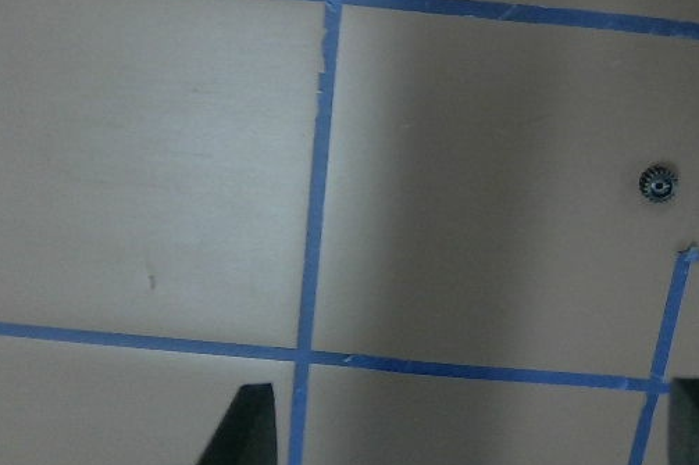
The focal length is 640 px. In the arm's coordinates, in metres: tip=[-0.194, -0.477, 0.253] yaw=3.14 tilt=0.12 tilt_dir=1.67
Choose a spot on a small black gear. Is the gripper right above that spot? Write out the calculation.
Small black gear: pixel (659, 181)
Going straight down, the gripper lands at: (434, 163)
Error right in the image ≈ 0.139 m
Error up in the image ≈ -0.013 m
Image right, in the arm's axes = (cos(yaw), sin(yaw)) = (cos(3.14), sin(3.14)) = (-1.000, 0.002)
Image up, in the arm's axes = (-sin(yaw), cos(yaw)) = (-0.002, -1.000)
Move = error right * image right + error up * image up = 0.139 * (-1.000, 0.002) + (-0.013) * (-0.002, -1.000) = (-0.139, 0.013) m
New position = tip + move = (-0.194, -0.477) + (-0.139, 0.013) = (-0.333, -0.464) m
Distance to move = sqrt((-0.139)^2 + 0.013^2) = 0.140 m
Lined up (within 0.02 m)? 0.140 >= 0.02, so no
